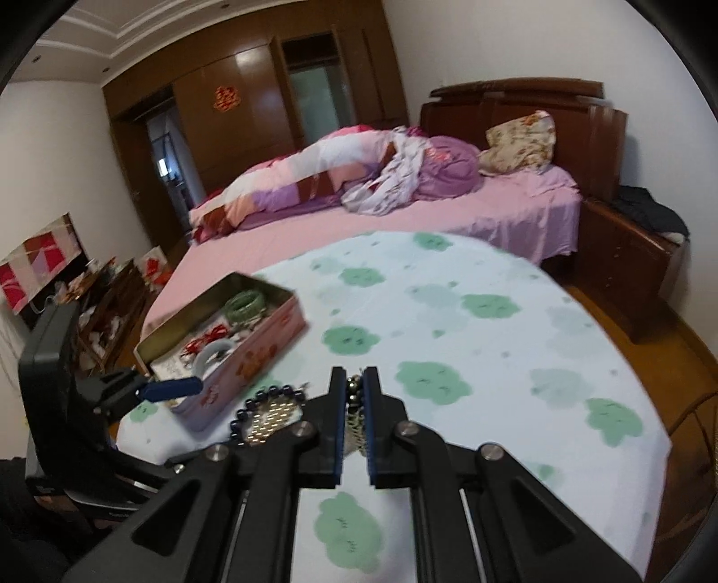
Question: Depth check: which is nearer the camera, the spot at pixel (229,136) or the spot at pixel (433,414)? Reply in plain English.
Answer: The spot at pixel (433,414) is in front.

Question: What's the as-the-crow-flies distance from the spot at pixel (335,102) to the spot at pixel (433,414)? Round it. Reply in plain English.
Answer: roughly 159in

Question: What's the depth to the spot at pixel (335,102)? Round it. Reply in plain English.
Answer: 118in.

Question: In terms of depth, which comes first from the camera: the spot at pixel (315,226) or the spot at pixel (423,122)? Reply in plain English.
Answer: the spot at pixel (315,226)

